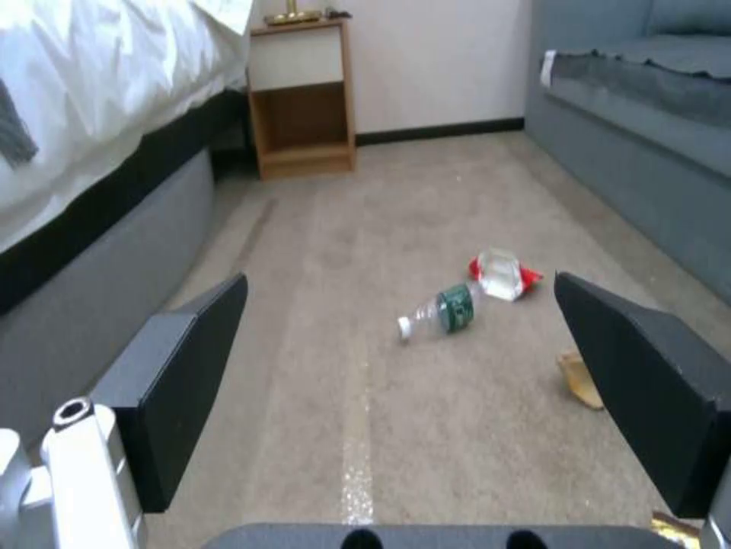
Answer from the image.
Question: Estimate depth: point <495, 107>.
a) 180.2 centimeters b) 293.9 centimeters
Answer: a

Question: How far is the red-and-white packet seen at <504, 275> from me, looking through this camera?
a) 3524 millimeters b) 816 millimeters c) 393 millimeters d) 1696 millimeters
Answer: b

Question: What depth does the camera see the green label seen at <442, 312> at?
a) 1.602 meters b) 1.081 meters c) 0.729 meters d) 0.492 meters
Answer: c

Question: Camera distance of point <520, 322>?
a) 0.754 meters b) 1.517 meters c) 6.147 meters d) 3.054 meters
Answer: a

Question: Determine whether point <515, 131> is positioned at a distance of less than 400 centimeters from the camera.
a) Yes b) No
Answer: a

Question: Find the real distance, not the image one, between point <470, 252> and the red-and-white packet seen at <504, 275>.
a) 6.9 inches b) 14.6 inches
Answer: a

